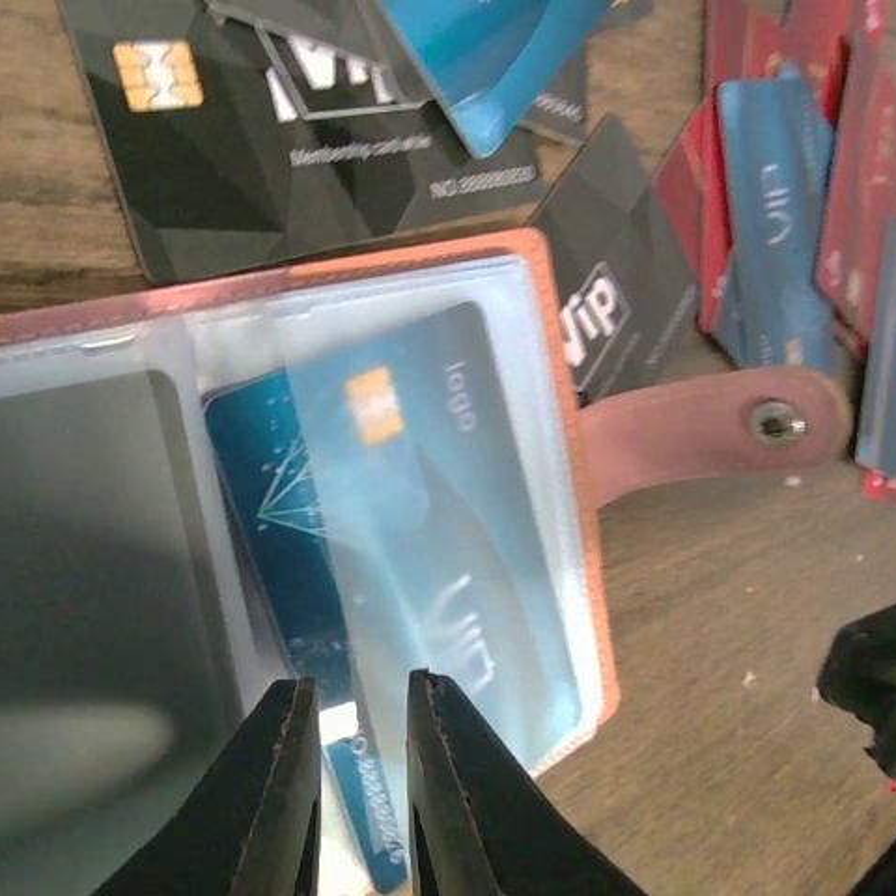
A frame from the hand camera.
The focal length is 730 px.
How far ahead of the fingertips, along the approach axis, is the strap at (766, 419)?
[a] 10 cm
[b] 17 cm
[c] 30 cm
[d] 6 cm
[d] 6 cm
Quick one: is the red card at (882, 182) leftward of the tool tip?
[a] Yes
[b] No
[b] No
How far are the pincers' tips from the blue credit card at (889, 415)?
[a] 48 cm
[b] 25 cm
[b] 25 cm
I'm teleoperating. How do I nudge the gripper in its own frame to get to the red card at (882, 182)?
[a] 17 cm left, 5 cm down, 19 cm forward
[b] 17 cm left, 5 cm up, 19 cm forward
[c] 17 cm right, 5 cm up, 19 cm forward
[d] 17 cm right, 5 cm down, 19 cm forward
[c] 17 cm right, 5 cm up, 19 cm forward
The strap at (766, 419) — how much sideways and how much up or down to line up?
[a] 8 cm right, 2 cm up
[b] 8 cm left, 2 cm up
[a] 8 cm right, 2 cm up
